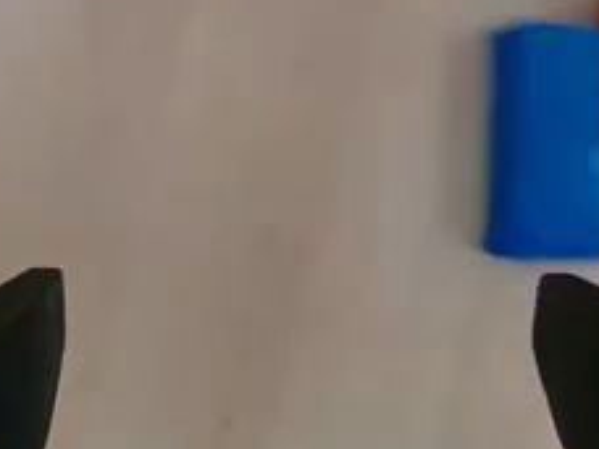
### How far away does the point at (432, 93) sit from the point where this was shot?
A) 370 mm
B) 949 mm
C) 593 mm
D) 231 mm
D

### Could you estimate how far the point at (592, 316) is from the camera?
A) 26 mm
B) 50 mm
C) 96 mm
D) 183 mm
C

### Can you tell how far the point at (337, 363) is from the camera?
A) 226 mm
B) 365 mm
C) 589 mm
A

### what is distance between the point at (237, 384) and the point at (484, 434)
A) 38 mm
B) 73 mm
B

### camera to the point at (589, 27) distance pls
A) 108 mm
B) 51 mm
C) 227 mm
D) 25 mm
C

### Where along the depth axis is the point at (484, 434), counting from the camera?
A) 243 mm
B) 31 mm
C) 62 mm
D) 122 mm
A

### Find the depth of the point at (116, 403).
A) 127 mm
B) 207 mm
B

